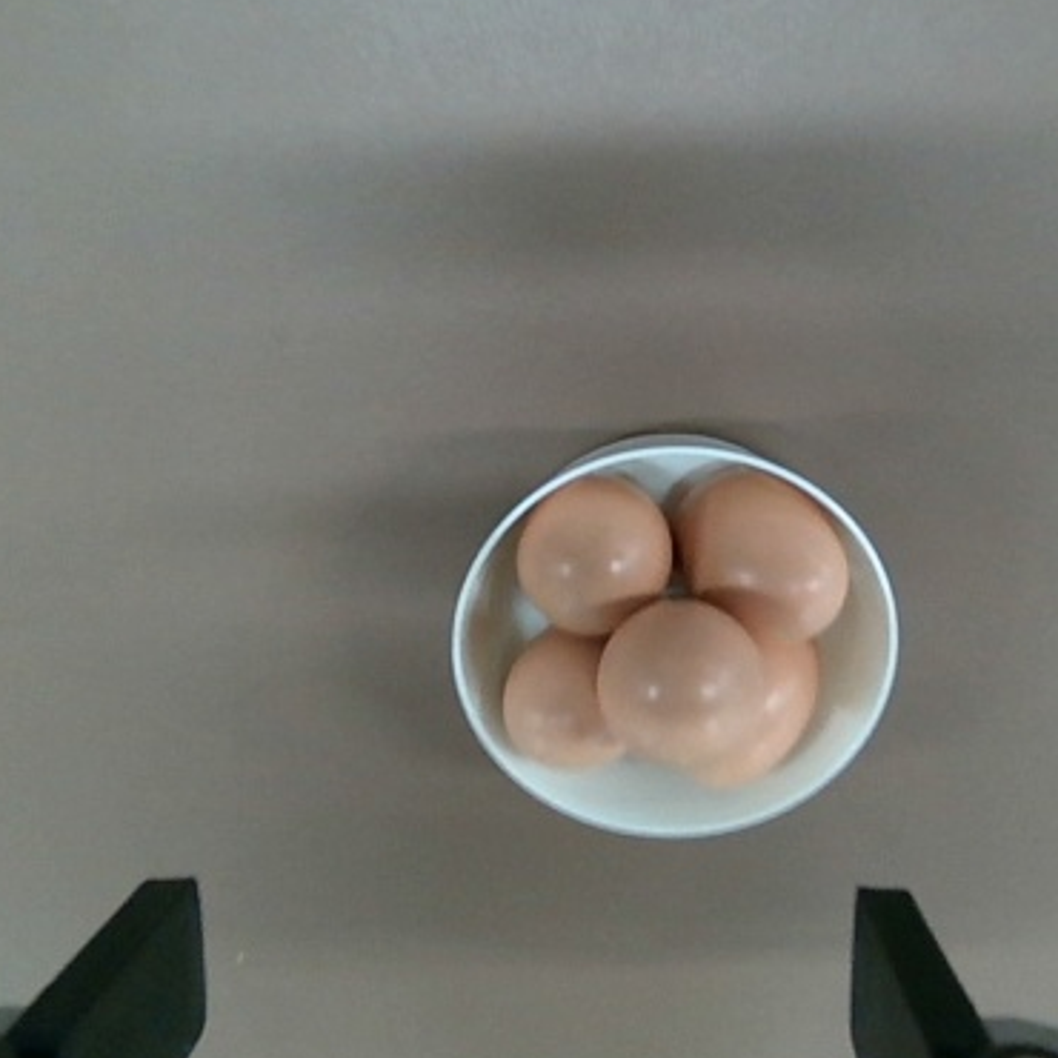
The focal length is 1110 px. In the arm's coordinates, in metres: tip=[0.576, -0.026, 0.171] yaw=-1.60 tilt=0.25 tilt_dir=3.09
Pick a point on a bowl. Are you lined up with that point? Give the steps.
Bowl: at (633, 796)
Spot straight below the gripper: (564, 566)
Gap right in the picture ≈ 0.017 m
Gap up in the picture ≈ -0.082 m
Picture right, in the arm's axes = (cos(yaw), sin(yaw)) = (cos(-1.60), sin(-1.60)) = (-0.029, -1.000)
Picture up, in the arm's axes = (-sin(yaw), cos(yaw)) = (1.000, -0.029)
Move = gap right × picture right + gap up × picture up = 0.017 × (-0.029, -1.000) + (-0.082) × (1.000, -0.029) = (-0.082, -0.015) m
Goal = tip + move = (0.576, -0.026) + (-0.082, -0.015) = (0.494, -0.041) m
Distance to move = √((-0.082)² + (-0.015)²) = 0.083 m
Lined up (within 0.02 m)? 0.083 ≥ 0.02, so no
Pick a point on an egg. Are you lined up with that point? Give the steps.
Egg: at (593, 559)
Spot straight below the gripper: (564, 566)
Gap right in the picture ≈ 0.007 m
Gap up in the picture ≈ 0.001 m
Picture right, in the arm's axes = (cos(yaw), sin(yaw)) = (cos(-1.60), sin(-1.60)) = (-0.029, -1.000)
Picture up, in the arm's axes = (-sin(yaw), cos(yaw)) = (1.000, -0.029)
Move = gap right × picture right + gap up × picture up = 0.007 × (-0.029, -1.000) + 0.001 × (1.000, -0.029) = (0.001, -0.007) m
Goal = tip + move = (0.576, -0.026) + (0.001, -0.007) = (0.577, -0.033) m
Distance to move = √(0.001² + (-0.007)²) = 0.007 m
Lined up (within 0.02 m)? 0.007 < 0.02, so yes
